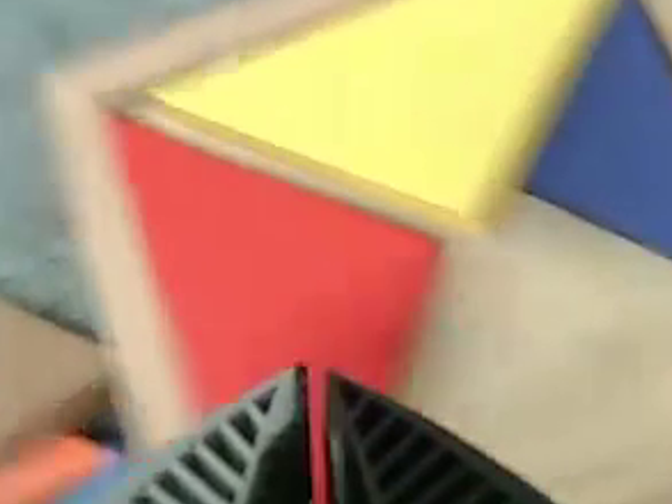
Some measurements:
please estimate depth for pixel (498, 406)
A) 0.33 m B) 0.66 m C) 0.08 m D) 0.17 m
-> D
For pixel (416, 17) and pixel (418, 441), whose distance to the camera is larger?
A) pixel (416, 17) B) pixel (418, 441)
-> A
ok so pixel (138, 443) and pixel (19, 156), which one is further away from the camera in this shot
A) pixel (19, 156) B) pixel (138, 443)
-> A
